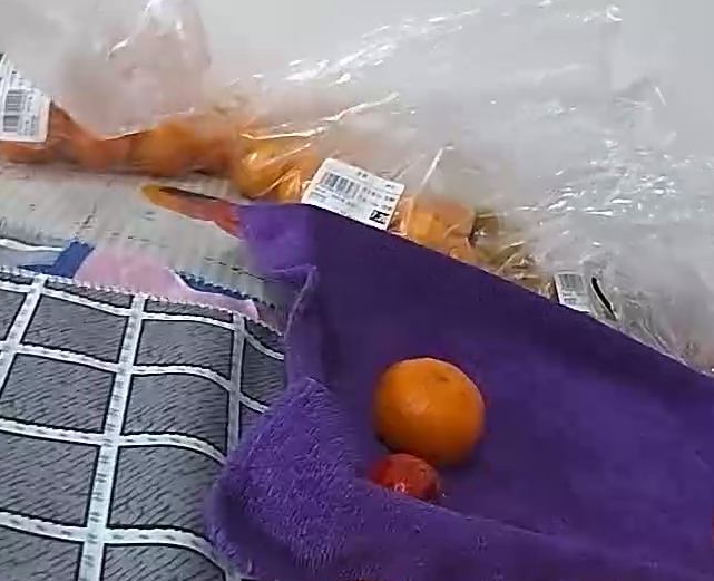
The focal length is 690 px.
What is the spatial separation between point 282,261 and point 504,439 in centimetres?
12.2

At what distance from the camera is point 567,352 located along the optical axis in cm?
38.5

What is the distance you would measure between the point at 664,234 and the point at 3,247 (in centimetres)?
38.8

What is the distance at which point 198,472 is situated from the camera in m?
0.192

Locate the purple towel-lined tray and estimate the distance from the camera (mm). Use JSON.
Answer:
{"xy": [597, 425], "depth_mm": 346}

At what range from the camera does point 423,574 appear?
17.6 cm

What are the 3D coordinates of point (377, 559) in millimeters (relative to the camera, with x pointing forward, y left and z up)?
(172, -5, -71)

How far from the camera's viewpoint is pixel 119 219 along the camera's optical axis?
0.328 meters

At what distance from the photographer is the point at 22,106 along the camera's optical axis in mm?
321

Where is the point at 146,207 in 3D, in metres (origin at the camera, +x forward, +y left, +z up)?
(0.352, 0.109, 0.048)

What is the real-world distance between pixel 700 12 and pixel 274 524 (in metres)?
0.526

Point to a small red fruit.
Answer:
(408,476)

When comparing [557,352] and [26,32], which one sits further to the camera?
[557,352]

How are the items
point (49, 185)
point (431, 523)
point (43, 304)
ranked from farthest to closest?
point (49, 185) → point (43, 304) → point (431, 523)

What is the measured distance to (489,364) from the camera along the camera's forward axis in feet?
1.142

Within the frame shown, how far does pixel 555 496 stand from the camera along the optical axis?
26.8cm

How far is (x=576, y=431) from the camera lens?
33.1cm

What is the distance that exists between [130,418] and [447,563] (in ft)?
0.352

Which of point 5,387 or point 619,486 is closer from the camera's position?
point 5,387
